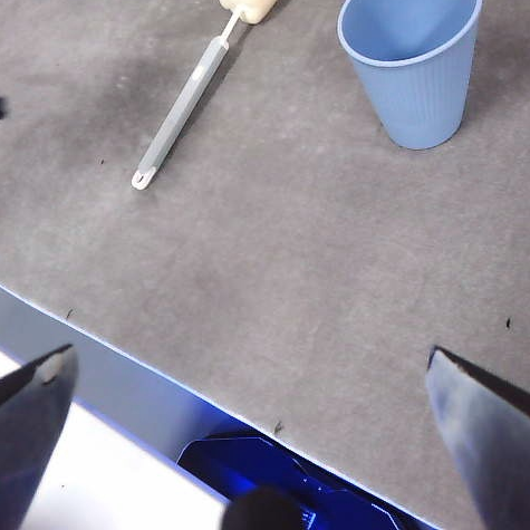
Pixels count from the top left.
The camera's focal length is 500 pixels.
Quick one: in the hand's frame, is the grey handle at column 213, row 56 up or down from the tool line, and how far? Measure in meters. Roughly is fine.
0.08 meters up
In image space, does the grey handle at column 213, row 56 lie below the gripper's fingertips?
No
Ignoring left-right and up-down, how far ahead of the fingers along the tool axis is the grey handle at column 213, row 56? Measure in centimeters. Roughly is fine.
Around 40 centimeters
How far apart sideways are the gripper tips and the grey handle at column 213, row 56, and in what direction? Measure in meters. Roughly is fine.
0.04 meters to the left
